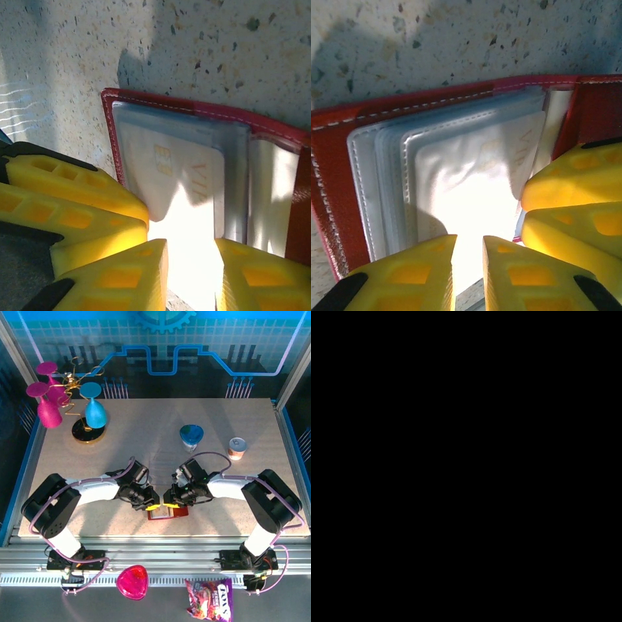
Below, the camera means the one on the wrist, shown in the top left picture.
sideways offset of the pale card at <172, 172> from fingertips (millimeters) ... left 7
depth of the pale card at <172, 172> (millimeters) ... 96
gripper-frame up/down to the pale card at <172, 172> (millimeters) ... up 24
